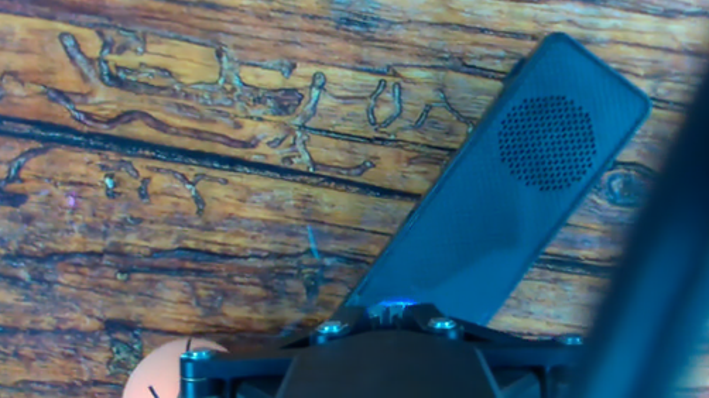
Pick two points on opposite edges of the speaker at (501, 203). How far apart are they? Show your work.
Actual span: about 5.9 cm
Opposite edges: (449, 163), (550, 241)
Span in pixels = sqrt((550 - 449)^2 + (241 - 163)^2) = 128 px
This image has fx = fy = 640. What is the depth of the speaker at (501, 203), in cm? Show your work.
Depth = focal length * actual span / span in pixels = 640 * 5.9 / 128 = 29.5 cm
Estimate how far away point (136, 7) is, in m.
0.325
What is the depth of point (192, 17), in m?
0.327
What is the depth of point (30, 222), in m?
0.335
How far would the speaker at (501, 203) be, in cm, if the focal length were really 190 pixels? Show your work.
Depth = focal length * actual span / span in pixels = 190 * 5.9 / 128 = 8.8 cm
